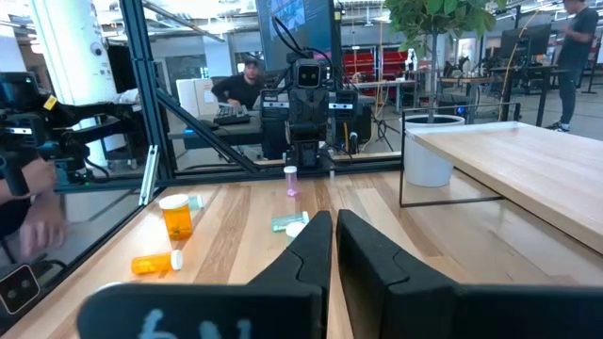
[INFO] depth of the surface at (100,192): 78.6 centimeters
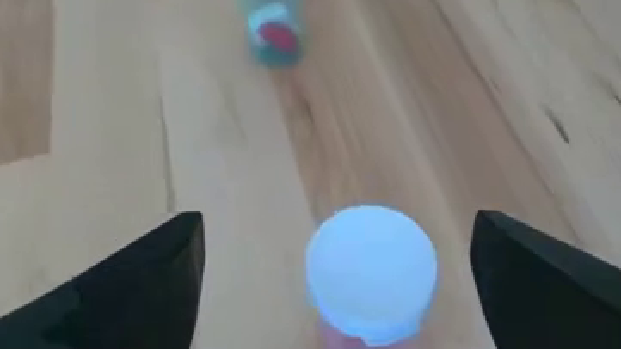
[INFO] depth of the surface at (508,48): 22.3 centimeters
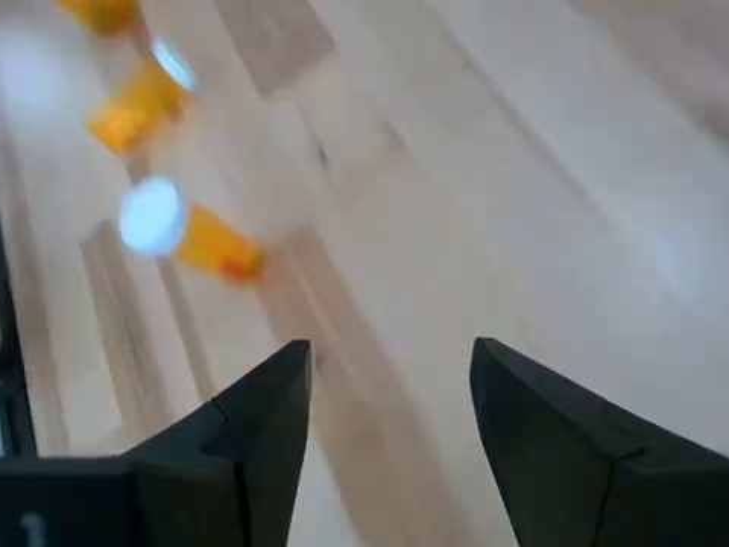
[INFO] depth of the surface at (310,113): 23.1 centimeters
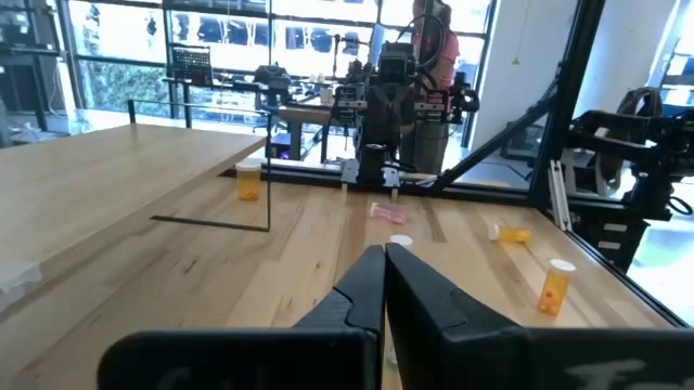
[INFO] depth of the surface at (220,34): 364.1 centimeters
